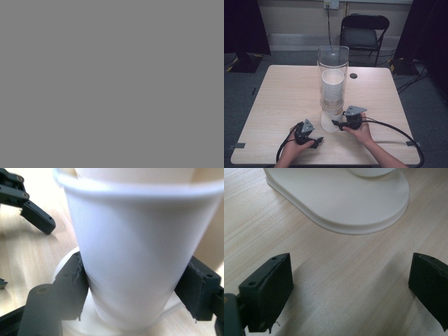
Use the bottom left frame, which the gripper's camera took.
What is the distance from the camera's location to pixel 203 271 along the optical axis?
0.232 feet

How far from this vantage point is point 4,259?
176 mm

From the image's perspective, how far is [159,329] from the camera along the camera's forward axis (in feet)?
0.398

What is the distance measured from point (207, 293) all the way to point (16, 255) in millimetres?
192

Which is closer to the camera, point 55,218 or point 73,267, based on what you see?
point 73,267

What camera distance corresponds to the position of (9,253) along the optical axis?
183 mm

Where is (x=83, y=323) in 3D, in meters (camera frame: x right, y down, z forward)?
(-0.021, 0.053, 0.113)

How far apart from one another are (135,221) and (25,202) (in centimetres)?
17.7

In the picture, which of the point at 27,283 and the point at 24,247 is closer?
the point at 27,283

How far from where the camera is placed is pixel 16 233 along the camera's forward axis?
20.6 cm

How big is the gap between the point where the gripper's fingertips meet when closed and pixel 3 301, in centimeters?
12.2

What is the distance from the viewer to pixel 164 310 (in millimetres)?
131

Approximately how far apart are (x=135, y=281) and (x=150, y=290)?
1.1 centimetres

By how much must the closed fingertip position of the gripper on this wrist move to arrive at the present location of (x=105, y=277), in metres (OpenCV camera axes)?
(-0.015, 0.004, -0.048)

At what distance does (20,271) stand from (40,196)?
0.534 ft

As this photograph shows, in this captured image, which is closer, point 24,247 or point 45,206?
point 24,247

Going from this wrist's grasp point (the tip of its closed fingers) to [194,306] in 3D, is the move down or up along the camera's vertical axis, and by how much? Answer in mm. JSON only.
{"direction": "down", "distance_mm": 21}

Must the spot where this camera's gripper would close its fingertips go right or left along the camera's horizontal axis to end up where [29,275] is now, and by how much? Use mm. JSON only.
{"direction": "left", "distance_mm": 98}

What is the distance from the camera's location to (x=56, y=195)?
0.274 metres

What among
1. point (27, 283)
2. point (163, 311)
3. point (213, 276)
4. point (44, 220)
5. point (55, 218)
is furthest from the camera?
point (55, 218)

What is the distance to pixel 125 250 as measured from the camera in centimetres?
5.0

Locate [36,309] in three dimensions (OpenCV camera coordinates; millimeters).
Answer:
(-26, 20, 53)

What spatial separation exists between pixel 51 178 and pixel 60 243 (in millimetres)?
209

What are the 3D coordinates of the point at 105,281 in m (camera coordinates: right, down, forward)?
(-0.003, 0.013, 0.067)

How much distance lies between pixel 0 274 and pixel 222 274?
0.234 m

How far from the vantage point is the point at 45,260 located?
0.175 meters

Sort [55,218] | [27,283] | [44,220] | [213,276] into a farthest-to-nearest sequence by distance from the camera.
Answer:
[55,218], [44,220], [27,283], [213,276]
